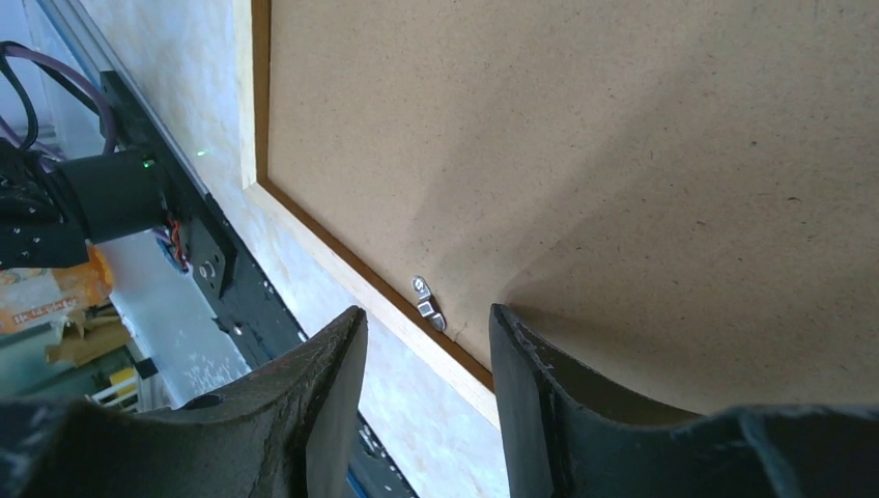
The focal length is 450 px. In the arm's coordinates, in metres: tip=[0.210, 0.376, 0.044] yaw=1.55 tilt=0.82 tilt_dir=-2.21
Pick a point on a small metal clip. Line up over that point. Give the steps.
Small metal clip: at (428, 310)
Where the gripper would land: (463, 292)
Gap right in the picture ≈ -0.014 m
Gap up in the picture ≈ -0.011 m
Picture right, in the arm's axes = (cos(yaw), sin(yaw)) = (cos(1.55), sin(1.55)) = (0.021, 1.000)
Picture up, in the arm's axes = (-sin(yaw), cos(yaw)) = (-1.000, 0.021)
Move = gap right × picture right + gap up × picture up = -0.014 × (0.021, 1.000) + (-0.011) × (-1.000, 0.021) = (0.011, -0.014) m
Target = tip + move = (0.210, 0.376) + (0.011, -0.014) = (0.221, 0.362) m
Length of the move = √(0.011² + (-0.014)²) = 0.018 m
Lined up already (within 0.02 m)? 0.018 < 0.02, so yes
